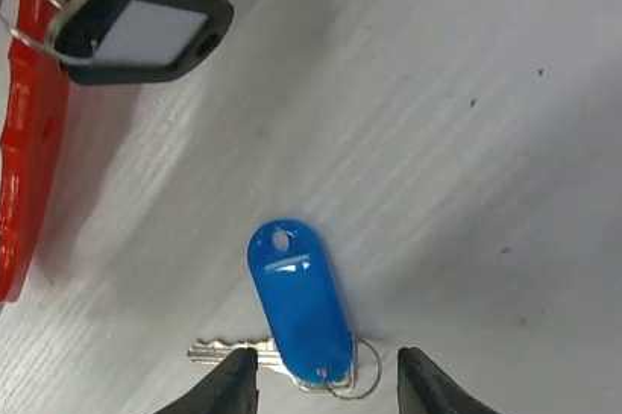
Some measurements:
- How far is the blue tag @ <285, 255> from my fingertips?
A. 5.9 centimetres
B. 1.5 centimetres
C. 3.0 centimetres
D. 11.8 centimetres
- C.
